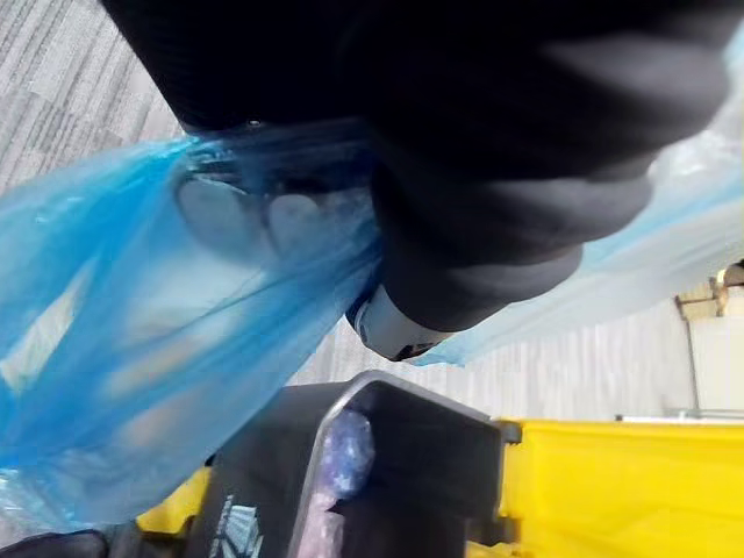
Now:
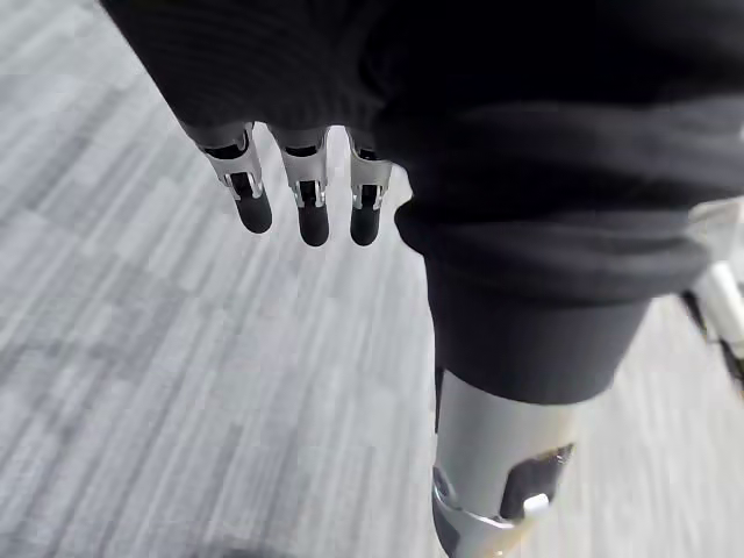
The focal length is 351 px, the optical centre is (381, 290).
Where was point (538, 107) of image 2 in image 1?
on the gripper
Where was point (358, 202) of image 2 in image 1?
moved
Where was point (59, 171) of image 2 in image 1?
out of view
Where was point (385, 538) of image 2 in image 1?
[331, 380]
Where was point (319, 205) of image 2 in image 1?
moved
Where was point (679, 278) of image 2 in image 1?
moved
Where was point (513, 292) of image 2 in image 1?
on the gripper
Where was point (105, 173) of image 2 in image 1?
out of view
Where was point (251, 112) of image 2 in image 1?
on the gripper
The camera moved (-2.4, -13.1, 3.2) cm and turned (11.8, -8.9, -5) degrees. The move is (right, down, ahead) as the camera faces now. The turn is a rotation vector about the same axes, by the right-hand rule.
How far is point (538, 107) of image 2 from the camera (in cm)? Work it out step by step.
Match in image 1: it moves with the camera, so can't triangulate
Depth by eye ≈ 5.2 cm
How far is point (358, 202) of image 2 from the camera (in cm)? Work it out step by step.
Match in image 1: it moved, so can't triangulate
Depth by eye ≈ 18.2 cm
